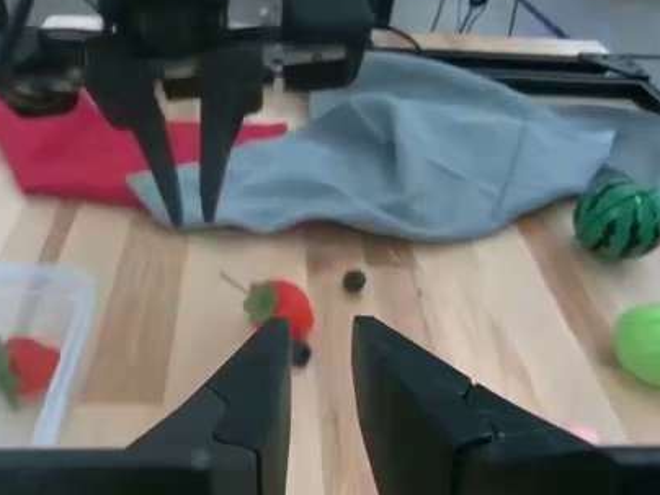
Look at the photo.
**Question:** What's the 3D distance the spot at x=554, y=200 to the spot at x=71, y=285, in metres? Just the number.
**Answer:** 0.383

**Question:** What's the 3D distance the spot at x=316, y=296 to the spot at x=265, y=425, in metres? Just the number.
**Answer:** 0.303

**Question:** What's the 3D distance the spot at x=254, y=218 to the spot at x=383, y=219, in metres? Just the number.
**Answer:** 0.097

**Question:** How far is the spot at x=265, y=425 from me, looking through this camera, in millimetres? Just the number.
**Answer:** 63

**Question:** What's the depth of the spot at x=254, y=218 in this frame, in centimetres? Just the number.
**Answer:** 39.9

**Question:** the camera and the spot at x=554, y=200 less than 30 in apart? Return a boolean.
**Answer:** true

